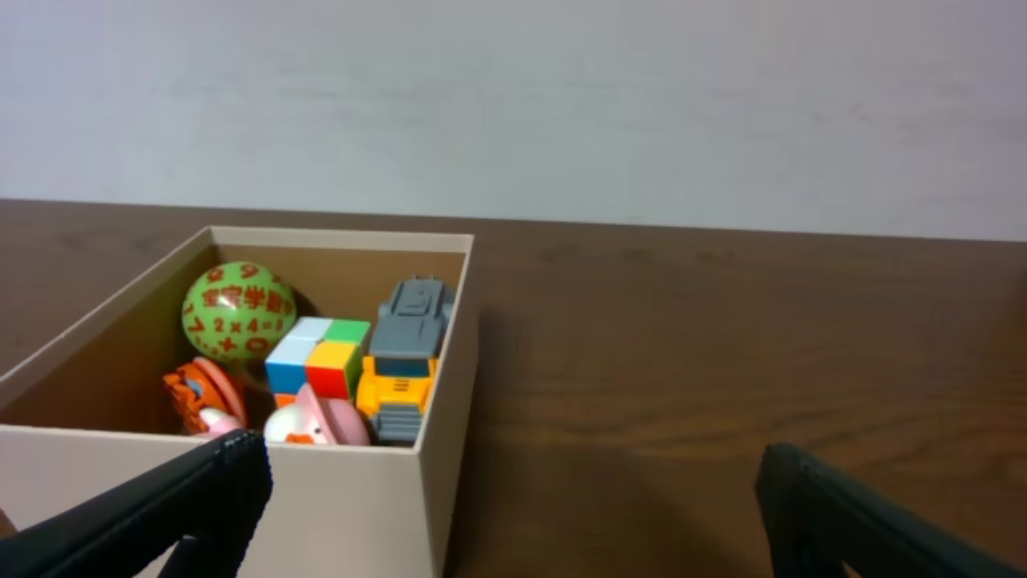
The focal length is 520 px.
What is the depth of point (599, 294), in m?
0.475
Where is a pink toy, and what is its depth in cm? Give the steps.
Location: (318, 419)
Opposite edges: (275, 411), (359, 417)
Size in the image = √((359 - 275)² + (417 - 411)²) = 84 px
True size ≈ 4.2 cm
Distance = focal length × true size / size in the image = 520 × 4.2 / 84 = 26.0 cm
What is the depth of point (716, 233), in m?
0.593
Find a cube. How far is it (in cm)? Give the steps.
Location: (332, 362)
Opposite edges: (306, 367), (359, 372)
Size in the image = √((359 - 306)² + (372 - 367)²) = 53 px
True size ≈ 3.0 cm
Distance = focal length × true size / size in the image = 520 × 3.0 / 53 = 29.4 cm
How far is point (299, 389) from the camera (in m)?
0.284
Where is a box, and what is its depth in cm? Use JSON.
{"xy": [355, 522], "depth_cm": 19.9}
